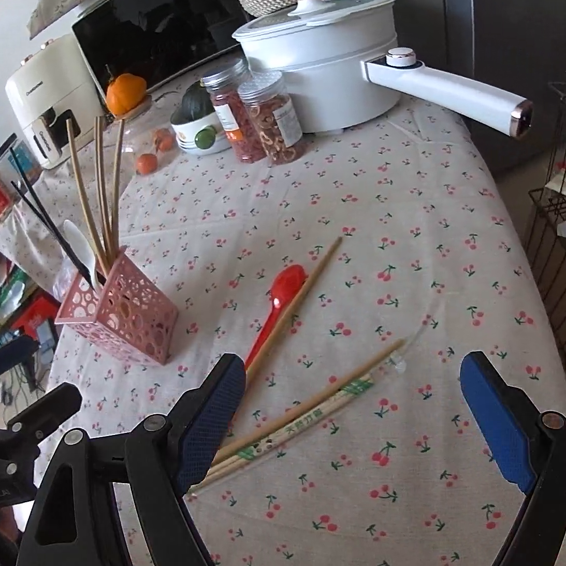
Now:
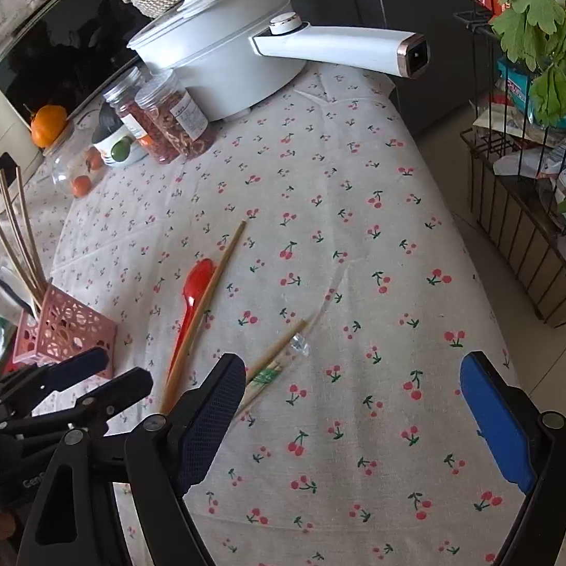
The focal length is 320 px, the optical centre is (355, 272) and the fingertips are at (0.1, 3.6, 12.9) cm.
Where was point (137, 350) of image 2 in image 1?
[203, 341]
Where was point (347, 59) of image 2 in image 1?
[461, 107]
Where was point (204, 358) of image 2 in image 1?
[287, 360]
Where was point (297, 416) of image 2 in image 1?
[384, 428]
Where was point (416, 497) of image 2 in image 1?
[488, 508]
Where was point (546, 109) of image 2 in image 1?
out of view
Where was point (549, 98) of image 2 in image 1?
out of view
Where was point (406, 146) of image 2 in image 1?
[495, 197]
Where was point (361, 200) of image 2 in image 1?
[458, 239]
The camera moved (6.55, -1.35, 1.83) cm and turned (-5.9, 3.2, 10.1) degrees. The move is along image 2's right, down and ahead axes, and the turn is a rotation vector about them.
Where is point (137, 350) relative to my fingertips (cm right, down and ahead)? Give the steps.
In image 1: (203, 341)
Lens distortion: too large to triangulate
Estimated depth ≈ 25.3 cm
Right of the camera ≈ -21.3 cm
Down from the camera ≈ 7.7 cm
Offset = (right, down, depth) - fingertips = (-21.3, 7.7, 25.3) - (0.1, 3.6, 12.9) = (-21.4, 4.1, 12.4) cm
Between the fingers? no
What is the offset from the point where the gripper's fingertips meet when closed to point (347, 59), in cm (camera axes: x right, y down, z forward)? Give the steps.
In image 1: (461, 107)
Lens distortion: too large to triangulate
Estimated depth ≈ 24.3 cm
Right of the camera ≈ -0.7 cm
Down from the camera ≈ -19.3 cm
Offset = (right, down, depth) - fingertips = (-0.7, -19.3, 24.3) - (0.1, 3.6, 12.9) = (-0.8, -22.9, 11.4) cm
Between the fingers? no
